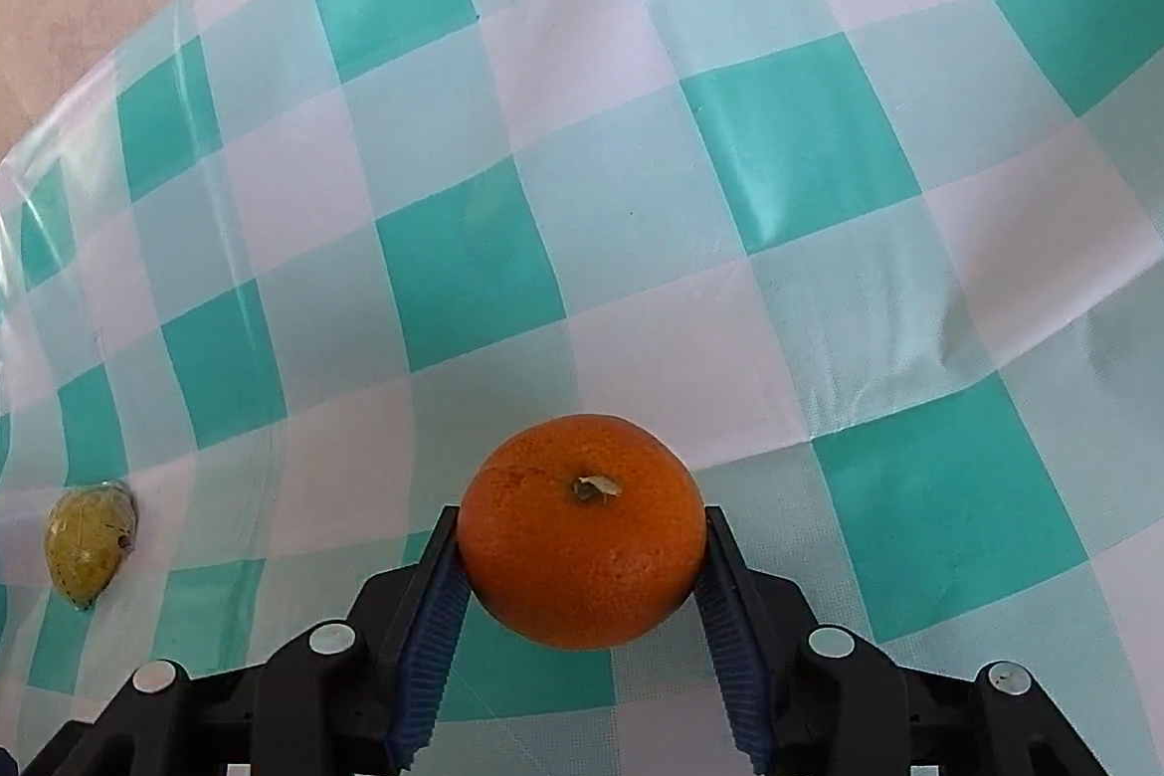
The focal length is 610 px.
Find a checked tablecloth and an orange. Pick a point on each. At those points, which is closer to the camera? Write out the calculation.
Checked tablecloth: at (777, 151), depth: about 16.3 cm
Orange: at (583, 528), depth: about 9.5 cm
Comparison: 9.5 < 16.3
Closer: orange
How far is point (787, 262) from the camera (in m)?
0.165
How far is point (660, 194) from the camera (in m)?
0.174
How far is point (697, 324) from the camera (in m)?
0.170
